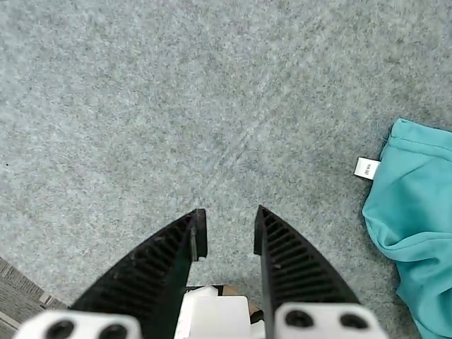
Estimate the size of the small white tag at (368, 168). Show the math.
True size ~ 1.4 cm
Opposite edges: (356, 165), (375, 170)
Size in pixels = sqrt((375 - 356)**2 + (170 - 165)**2) = 20 px
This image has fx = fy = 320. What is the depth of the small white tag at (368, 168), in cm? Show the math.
Depth = focal length * true size / size in pixels = 320 * 1.4 / 20 = 22.4 cm
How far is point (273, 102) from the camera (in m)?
0.235
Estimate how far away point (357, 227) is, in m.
0.255
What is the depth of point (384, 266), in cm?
26.1
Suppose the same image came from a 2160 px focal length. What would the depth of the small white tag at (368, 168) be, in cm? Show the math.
Depth = focal length * true size / size in pixels = 2160 * 1.4 / 20 = 151.2 cm
